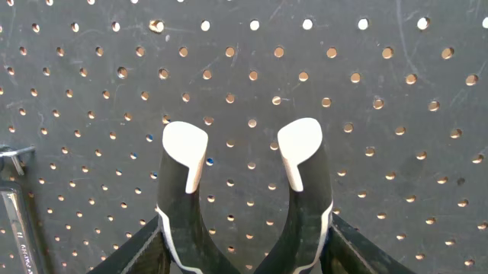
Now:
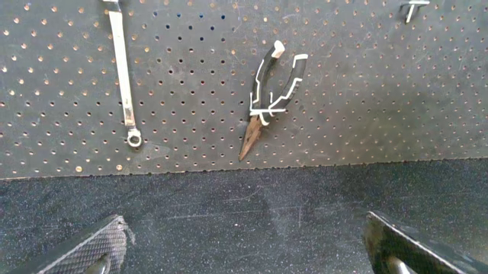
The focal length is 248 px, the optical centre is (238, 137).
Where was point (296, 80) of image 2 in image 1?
out of view
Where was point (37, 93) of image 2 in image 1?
out of view
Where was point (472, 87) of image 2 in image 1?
out of view
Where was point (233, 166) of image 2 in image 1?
out of view
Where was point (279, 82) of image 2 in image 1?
out of view
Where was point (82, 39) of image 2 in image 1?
out of view
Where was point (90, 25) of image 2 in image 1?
out of view
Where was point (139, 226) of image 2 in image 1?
out of view
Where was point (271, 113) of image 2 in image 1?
out of view
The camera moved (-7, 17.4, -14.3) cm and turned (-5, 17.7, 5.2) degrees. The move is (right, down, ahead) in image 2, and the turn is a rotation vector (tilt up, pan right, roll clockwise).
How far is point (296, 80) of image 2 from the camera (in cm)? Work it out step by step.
Same point in image 1: out of view, so can't triangulate
Depth ≈ 31.2 cm
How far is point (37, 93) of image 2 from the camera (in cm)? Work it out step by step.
Same point in image 1: out of view, so can't triangulate
Depth ≈ 29.1 cm
